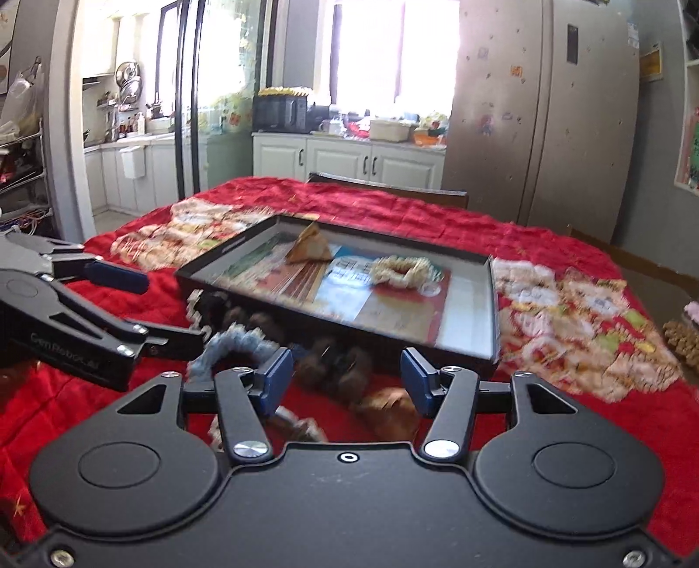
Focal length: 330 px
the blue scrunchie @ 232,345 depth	23 centimetres
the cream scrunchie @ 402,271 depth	40 centimetres
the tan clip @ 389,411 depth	19 centimetres
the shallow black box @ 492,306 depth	31 centimetres
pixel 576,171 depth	114 centimetres
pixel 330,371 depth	24 centimetres
